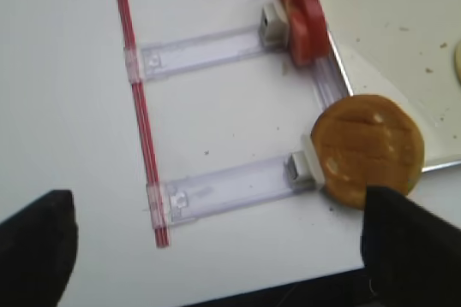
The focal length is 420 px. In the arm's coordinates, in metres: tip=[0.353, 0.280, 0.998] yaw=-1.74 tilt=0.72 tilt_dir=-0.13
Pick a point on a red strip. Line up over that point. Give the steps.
Red strip: pixel (161, 233)
Going straight down, the gripper lands at: (226, 252)
Offset right in the image ≈ -0.053 m
Offset up in the image ≈ 0.016 m
Image right, in the arm's axes = (cos(yaw), sin(yaw)) = (cos(-1.74), sin(-1.74)) = (-0.168, -0.986)
Image up, in the arm's axes = (-sin(yaw), cos(yaw)) = (0.986, -0.168)
Move = offset right × image right + offset up × image up = -0.053 × (-0.168, -0.986) + 0.016 × (0.986, -0.168) = (0.025, 0.050) m
Goal = tip + move = (0.353, 0.280) + (0.025, 0.050) = (0.378, 0.330) m
Length of the move = √(0.025² + 0.050²) = 0.056 m
Lined up before the move (within 0.02 m)? 0.056 ≥ 0.02, so no
